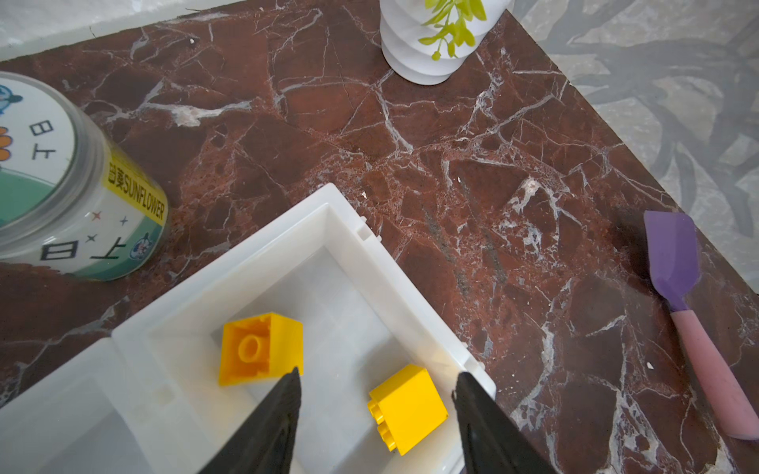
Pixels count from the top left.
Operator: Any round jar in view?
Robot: Yes
